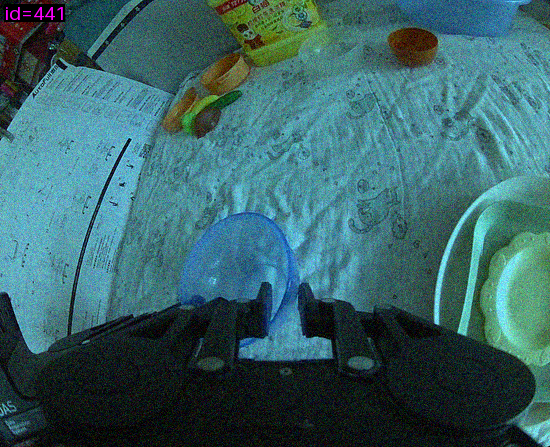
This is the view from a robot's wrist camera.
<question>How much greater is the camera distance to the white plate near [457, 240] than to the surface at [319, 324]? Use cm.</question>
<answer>The gap is 5.4 centimeters.</answer>
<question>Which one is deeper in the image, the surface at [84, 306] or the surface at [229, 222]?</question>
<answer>That's the surface at [84, 306].</answer>
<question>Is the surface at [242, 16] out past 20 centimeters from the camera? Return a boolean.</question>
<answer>true</answer>
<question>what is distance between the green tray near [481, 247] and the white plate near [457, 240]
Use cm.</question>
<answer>2.3 centimeters</answer>
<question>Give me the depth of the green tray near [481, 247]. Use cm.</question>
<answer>About 14.4 centimeters from the camera.</answer>
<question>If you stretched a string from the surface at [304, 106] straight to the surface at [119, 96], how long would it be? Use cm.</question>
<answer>About 56.6 centimeters.</answer>
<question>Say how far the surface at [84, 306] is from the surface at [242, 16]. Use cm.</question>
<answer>58.4 centimeters or so.</answer>
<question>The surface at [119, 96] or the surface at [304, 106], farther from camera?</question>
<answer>The surface at [119, 96] sits farther back.</answer>
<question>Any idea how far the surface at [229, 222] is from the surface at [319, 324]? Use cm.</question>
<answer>Straight line: 10.8 centimeters.</answer>
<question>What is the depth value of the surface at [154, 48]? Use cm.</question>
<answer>Roughly 47.7 centimeters.</answer>
